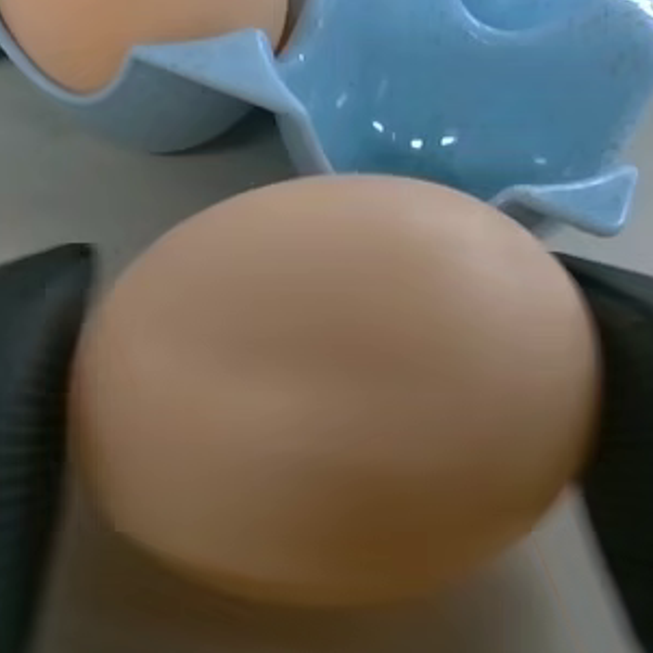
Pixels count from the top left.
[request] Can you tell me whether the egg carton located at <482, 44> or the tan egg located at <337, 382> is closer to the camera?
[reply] The tan egg.
